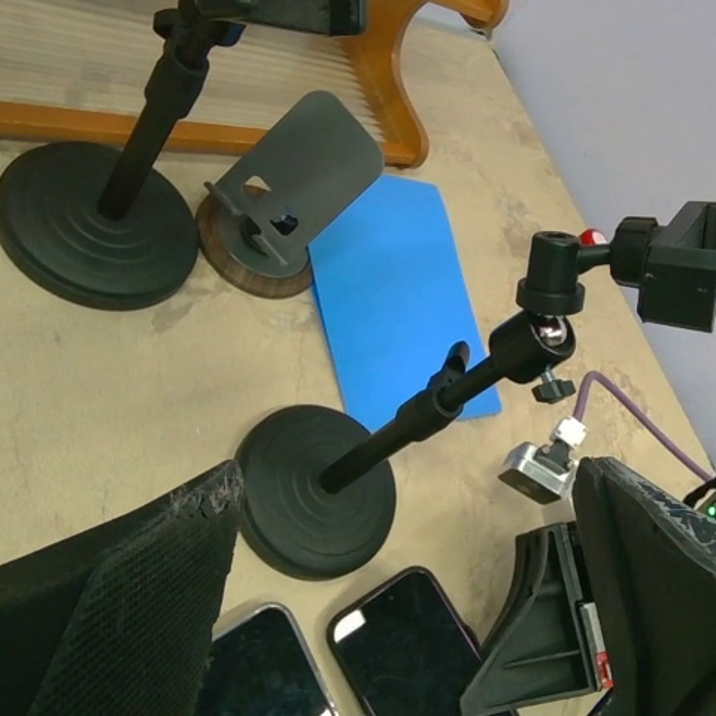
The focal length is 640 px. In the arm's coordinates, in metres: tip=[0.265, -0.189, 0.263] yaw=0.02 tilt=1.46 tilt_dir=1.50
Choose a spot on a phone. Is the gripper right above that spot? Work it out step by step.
Phone: at (263, 682)
Going straight down, the gripper lands at: (121, 644)
Gap right in the picture ≈ 0.072 m
Gap up in the picture ≈ -0.011 m
Picture right, in the arm's axes = (cos(yaw), sin(yaw)) = (cos(0.02), sin(0.02)) = (1.000, 0.020)
Picture up, in the arm's axes = (-sin(yaw), cos(yaw)) = (-0.020, 1.000)
Move = gap right · picture right + gap up · picture up = 0.072 · (1.000, 0.020) + (-0.011) · (-0.020, 1.000) = (0.072, -0.010) m
Target = tip + move = (0.265, -0.189) + (0.072, -0.010) = (0.337, -0.199) m
Length of the move = √(0.072² + (-0.010)²) = 0.073 m
Lined up (within 0.02 m)? 0.073 ≥ 0.02, so no
